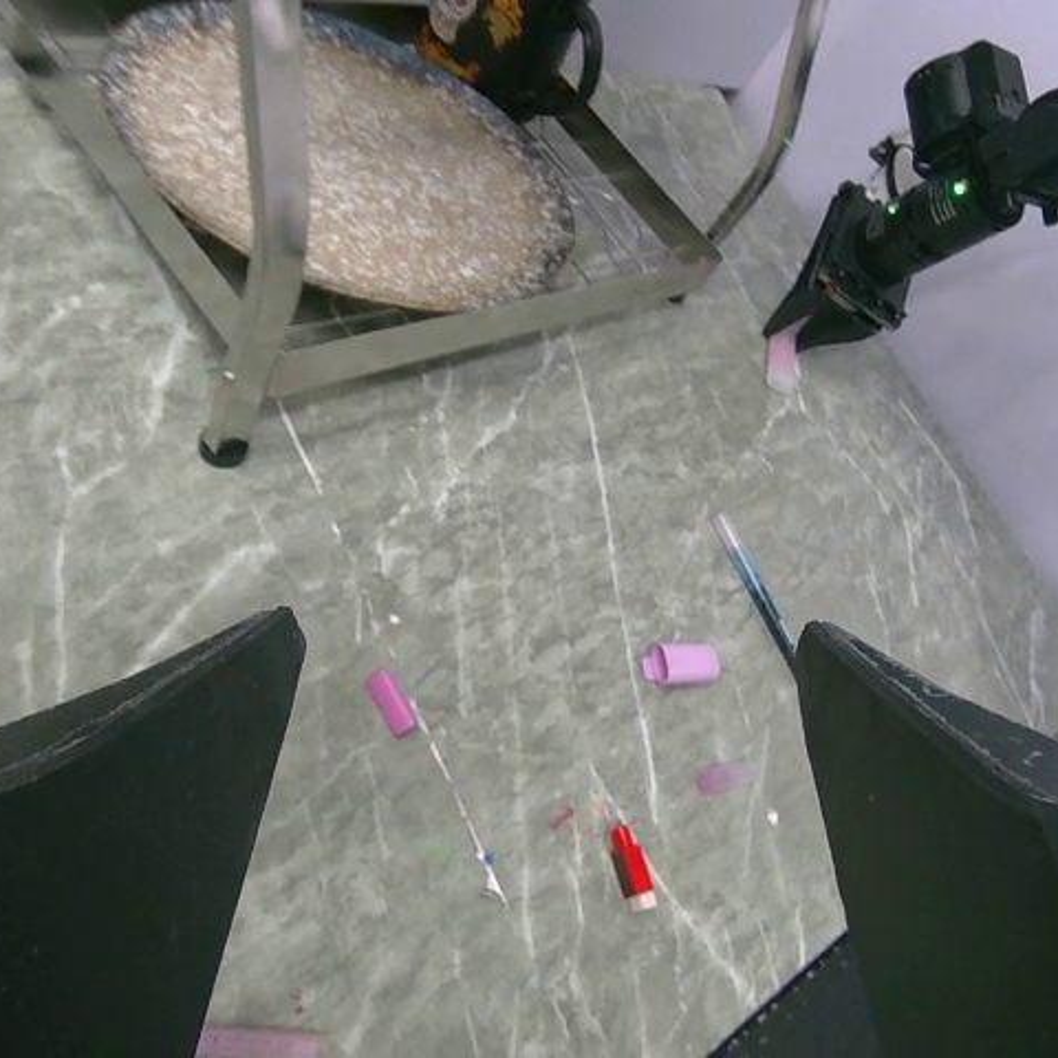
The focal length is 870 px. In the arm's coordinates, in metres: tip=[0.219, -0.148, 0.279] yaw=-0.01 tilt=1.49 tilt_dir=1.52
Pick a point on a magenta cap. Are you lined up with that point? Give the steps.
Magenta cap: pixel (668, 662)
Where the gripper would land if lowered straight down: (243, 903)
Gap right in the image ≈ 0.198 m
Gap up in the image ≈ 0.148 m
Image right, in the arm's axes = (cos(yaw), sin(yaw)) = (cos(-0.01), sin(-0.01)) = (1.000, -0.010)
Image up, in the arm's axes = (-sin(yaw), cos(yaw)) = (0.010, 1.000)
Move = gap right × image right + gap up × image up = 0.198 × (1.000, -0.010) + 0.148 × (0.010, 1.000) = (0.199, 0.146) m
Target = tip + move = (0.219, -0.148) + (0.199, 0.146) = (0.418, -0.002) m
Distance to move = √(0.199² + 0.146²) = 0.247 m
Lined up (within 0.02 m)? 0.247 ≥ 0.02, so no
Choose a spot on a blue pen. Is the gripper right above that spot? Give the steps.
Blue pen: pixel (732, 545)
Where the gripper would land if lowered straight down: (243, 903)
Gap right in the image ≈ 0.261 m
Gap up in the image ≈ 0.256 m
Image right, in the arm's axes = (cos(yaw), sin(yaw)) = (cos(-0.01), sin(-0.01)) = (1.000, -0.010)
Image up, in the arm's axes = (-sin(yaw), cos(yaw)) = (0.010, 1.000)
Move = gap right × image right + gap up × image up = 0.261 × (1.000, -0.010) + 0.256 × (0.010, 1.000) = (0.264, 0.253) m
Target = tip + move = (0.219, -0.148) + (0.264, 0.253) = (0.483, 0.105) m
Distance to move = √(0.264² + 0.253²) = 0.366 m
Lined up (within 0.02 m)? 0.366 ≥ 0.02, so no
